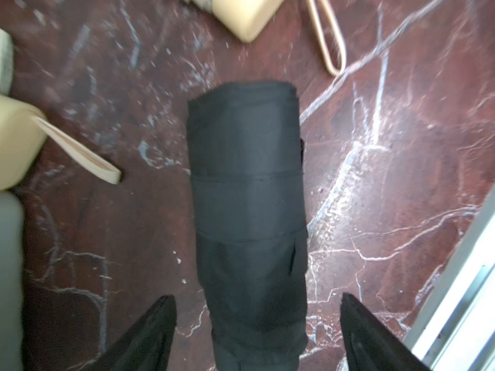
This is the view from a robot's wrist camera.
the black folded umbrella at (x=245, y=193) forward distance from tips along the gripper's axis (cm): 2.0
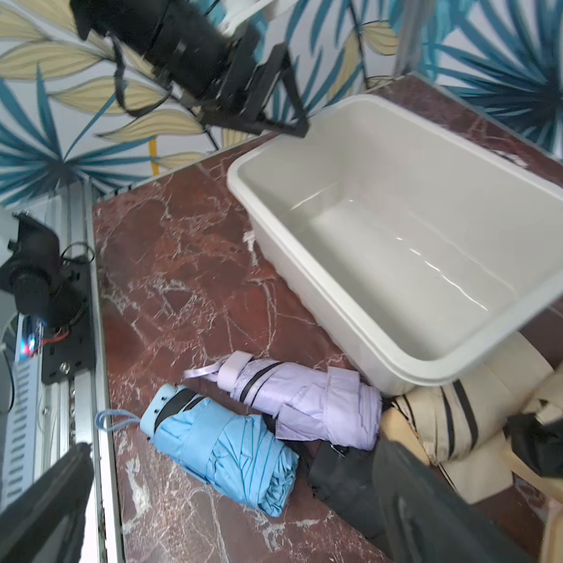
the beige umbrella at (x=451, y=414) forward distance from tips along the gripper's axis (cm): 14.5
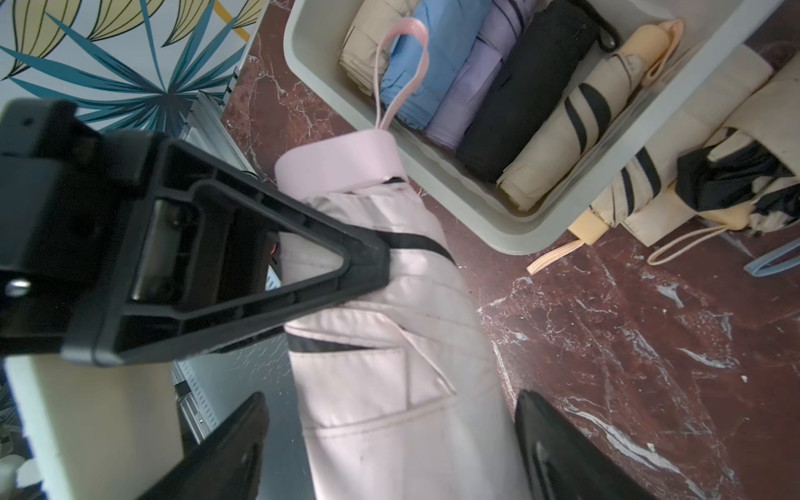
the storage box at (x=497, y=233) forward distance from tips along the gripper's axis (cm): 11.6
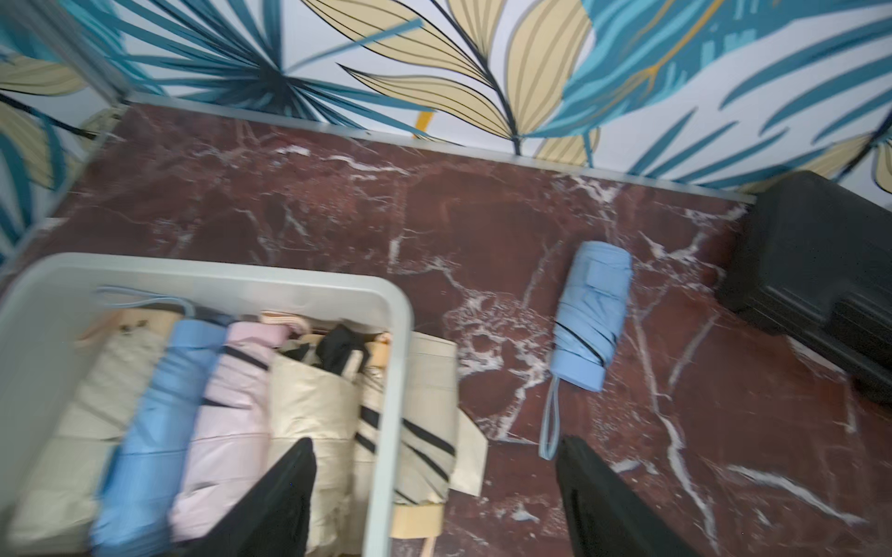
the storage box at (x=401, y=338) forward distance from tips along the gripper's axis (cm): 11.5
